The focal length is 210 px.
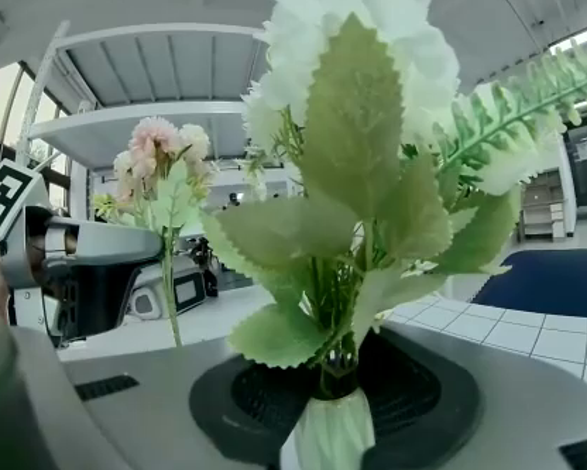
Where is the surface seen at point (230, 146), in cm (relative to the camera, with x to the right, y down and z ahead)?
(-36.2, -48.5, 113.0)

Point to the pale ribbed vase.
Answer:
(329, 450)

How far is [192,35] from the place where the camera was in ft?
2.32

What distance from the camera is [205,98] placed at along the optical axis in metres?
1.23

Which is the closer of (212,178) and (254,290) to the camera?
(212,178)

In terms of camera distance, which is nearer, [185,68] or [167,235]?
[167,235]

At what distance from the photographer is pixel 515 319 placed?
0.21 meters

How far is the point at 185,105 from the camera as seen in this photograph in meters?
0.67

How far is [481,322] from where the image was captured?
254 mm

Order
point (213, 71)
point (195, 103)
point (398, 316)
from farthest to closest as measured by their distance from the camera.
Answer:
point (213, 71) > point (195, 103) > point (398, 316)

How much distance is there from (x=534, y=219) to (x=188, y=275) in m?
5.00

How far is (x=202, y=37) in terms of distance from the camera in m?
0.73

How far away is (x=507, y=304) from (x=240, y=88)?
63.13 inches

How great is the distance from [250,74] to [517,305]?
1.51m

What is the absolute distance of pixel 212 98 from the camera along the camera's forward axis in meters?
1.25

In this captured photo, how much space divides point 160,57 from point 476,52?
11.242 feet

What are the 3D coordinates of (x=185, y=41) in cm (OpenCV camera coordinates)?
(-55.4, -87.2, 74.3)

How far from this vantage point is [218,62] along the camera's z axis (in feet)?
3.05
